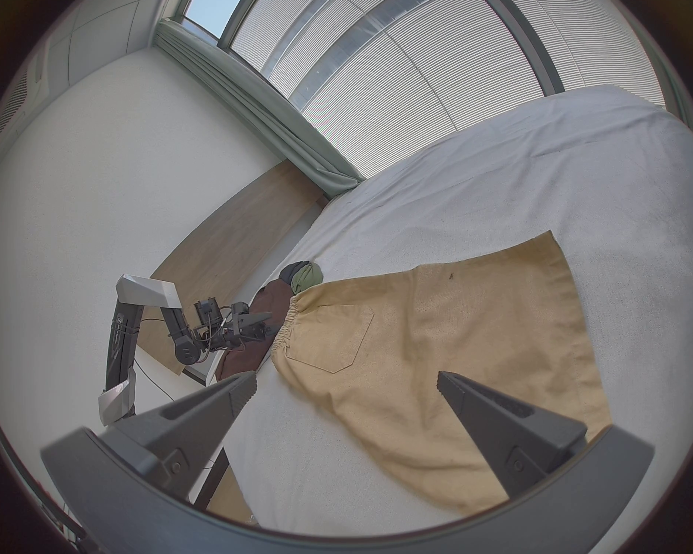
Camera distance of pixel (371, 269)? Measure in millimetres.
406 mm.
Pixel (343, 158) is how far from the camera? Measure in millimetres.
1133 mm.
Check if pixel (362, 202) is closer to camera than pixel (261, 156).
Yes.
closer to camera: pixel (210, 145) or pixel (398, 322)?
Pixel (398, 322).
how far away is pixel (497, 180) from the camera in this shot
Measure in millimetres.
307 mm.
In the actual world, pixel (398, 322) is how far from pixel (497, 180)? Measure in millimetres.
361 mm.
